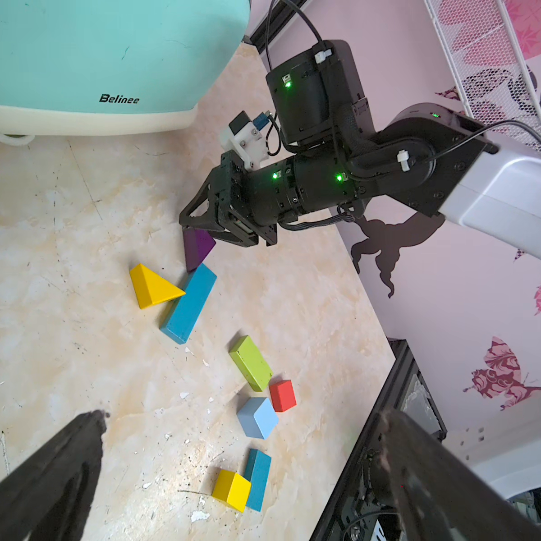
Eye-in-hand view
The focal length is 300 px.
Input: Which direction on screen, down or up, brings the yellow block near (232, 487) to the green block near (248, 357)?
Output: up
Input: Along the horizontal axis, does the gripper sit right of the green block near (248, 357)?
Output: no
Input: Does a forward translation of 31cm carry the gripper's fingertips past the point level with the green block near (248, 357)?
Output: yes
